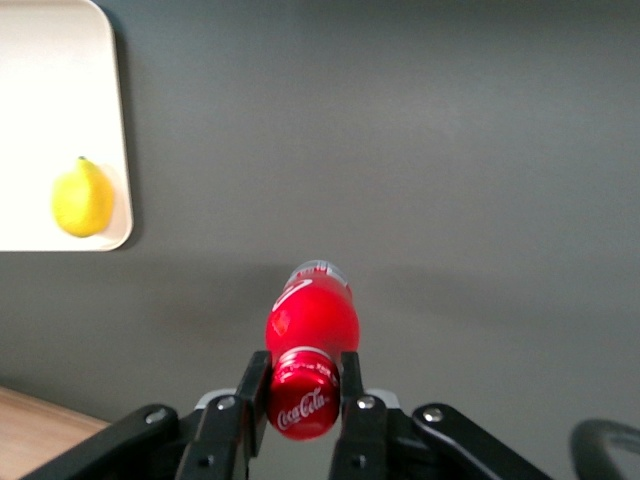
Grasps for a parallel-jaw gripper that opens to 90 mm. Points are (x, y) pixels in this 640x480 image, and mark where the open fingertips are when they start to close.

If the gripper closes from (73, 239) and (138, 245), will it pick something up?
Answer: No

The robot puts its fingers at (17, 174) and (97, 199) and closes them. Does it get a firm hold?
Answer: No

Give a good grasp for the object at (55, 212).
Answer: [[71, 158], [110, 234]]

